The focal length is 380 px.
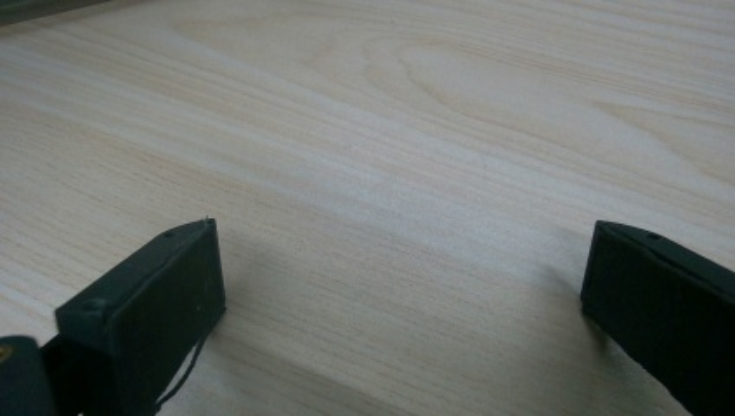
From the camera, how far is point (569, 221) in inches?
4.21

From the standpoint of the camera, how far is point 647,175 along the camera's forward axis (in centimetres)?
11.4

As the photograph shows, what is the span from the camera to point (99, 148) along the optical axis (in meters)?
0.121

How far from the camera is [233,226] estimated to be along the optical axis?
10.8cm

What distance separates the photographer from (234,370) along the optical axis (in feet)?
0.296

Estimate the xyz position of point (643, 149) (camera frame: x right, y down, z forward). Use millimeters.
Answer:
(87, -18, 118)

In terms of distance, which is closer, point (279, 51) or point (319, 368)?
point (319, 368)

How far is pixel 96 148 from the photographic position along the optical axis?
12.1 cm

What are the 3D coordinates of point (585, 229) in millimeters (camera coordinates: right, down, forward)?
(62, 6, 106)

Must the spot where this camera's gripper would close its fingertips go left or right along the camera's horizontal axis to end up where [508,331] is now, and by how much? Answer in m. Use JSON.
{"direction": "right", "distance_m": 0.026}

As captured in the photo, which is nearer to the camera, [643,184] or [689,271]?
[689,271]

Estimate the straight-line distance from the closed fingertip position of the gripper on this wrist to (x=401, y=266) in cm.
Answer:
1.4

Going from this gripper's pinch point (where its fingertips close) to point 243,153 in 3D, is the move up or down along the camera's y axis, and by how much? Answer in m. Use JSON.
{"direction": "up", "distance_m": 0.024}

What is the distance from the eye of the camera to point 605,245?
77 millimetres

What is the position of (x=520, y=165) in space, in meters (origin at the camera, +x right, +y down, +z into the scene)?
(0.047, -0.013, 0.116)

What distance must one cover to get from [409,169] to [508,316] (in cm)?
5.0

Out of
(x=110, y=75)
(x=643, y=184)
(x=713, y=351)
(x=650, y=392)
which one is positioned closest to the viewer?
(x=713, y=351)

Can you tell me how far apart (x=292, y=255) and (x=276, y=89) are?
62mm

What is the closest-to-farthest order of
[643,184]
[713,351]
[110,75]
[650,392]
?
1. [713,351]
2. [650,392]
3. [643,184]
4. [110,75]

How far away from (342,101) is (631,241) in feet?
0.302

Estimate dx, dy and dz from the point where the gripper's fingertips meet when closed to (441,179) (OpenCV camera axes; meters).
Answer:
(0.014, -0.015, 0.001)

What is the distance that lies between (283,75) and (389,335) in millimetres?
95

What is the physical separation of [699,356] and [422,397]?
5.3 centimetres

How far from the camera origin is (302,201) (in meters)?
0.111

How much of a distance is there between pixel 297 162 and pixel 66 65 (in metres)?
0.099

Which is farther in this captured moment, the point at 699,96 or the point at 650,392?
the point at 699,96

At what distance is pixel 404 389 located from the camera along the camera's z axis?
0.088m
